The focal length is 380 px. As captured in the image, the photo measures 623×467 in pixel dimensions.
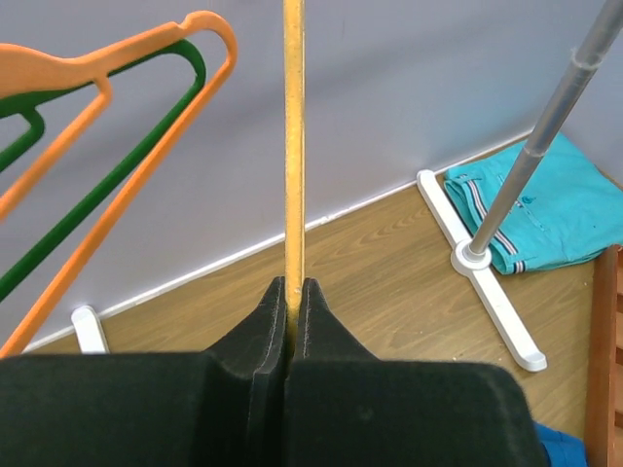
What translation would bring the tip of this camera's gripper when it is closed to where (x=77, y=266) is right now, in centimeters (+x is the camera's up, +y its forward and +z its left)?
(0.1, 9.4, 14.6)

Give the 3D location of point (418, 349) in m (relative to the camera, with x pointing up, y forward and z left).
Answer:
(-0.161, 0.549, -0.150)

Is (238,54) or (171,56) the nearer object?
(171,56)

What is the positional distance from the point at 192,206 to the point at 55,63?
0.35 meters

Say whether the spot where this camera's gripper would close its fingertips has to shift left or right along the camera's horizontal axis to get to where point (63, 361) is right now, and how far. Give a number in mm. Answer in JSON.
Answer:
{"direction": "left", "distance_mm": 16}

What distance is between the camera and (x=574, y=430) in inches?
19.24

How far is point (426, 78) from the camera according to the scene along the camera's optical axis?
53.8 centimetres

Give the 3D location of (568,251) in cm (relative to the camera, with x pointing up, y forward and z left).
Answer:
(-2.1, 60.1, -40.4)

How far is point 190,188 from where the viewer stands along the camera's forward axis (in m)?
0.49

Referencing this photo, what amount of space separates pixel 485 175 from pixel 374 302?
31.6 centimetres

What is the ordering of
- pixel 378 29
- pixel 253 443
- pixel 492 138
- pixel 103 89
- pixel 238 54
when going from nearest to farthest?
pixel 253 443, pixel 103 89, pixel 238 54, pixel 378 29, pixel 492 138

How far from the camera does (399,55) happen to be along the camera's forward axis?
0.48 meters

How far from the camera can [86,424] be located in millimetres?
30

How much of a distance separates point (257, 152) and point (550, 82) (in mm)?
576

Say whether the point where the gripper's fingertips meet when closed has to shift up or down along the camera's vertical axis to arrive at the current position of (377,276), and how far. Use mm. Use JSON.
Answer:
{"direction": "down", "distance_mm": 43}

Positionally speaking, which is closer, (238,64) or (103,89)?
(103,89)

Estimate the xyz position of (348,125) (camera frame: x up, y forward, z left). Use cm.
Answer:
(15.8, 53.7, -4.8)

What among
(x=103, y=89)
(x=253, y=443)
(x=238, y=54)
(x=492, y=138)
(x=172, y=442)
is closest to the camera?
(x=172, y=442)

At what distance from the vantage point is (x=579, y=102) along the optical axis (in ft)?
2.49

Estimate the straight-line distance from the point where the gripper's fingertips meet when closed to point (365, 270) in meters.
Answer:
0.48

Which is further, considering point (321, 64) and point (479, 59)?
point (479, 59)

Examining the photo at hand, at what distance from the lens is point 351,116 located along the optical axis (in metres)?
0.53

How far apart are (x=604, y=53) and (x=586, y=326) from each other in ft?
1.36

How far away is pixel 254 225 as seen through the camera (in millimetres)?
611

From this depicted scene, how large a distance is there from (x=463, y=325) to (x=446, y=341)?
0.126 feet

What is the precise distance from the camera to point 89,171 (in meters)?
0.41

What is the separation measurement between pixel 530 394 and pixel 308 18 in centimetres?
54.6
